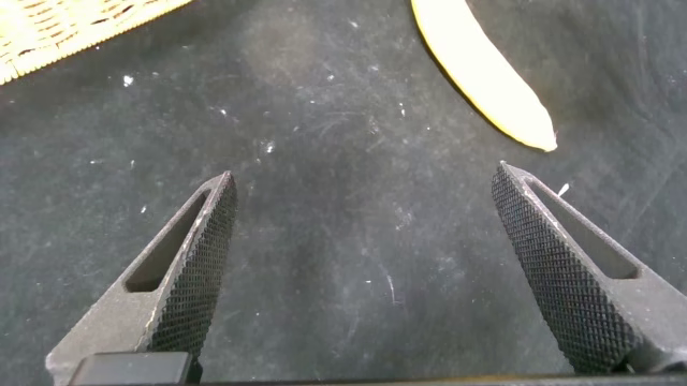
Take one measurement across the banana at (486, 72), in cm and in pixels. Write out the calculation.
Actual span ≈ 3.7 cm
Opposite edges: (462, 90), (504, 59)
Span in pixels = √((504 − 462)² + (90 − 59)²) = 52 px
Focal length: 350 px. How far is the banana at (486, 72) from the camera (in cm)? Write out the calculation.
Distance = focal length × actual span ÷ span in pixels = 350 × 3.7 ÷ 52 = 24.9 cm
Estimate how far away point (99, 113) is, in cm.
19.3
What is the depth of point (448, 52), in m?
0.258
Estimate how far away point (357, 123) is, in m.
0.238
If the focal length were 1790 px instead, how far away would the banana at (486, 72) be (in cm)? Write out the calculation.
Distance = focal length × actual span ÷ span in pixels = 1790 × 3.7 ÷ 52 = 127.4 cm
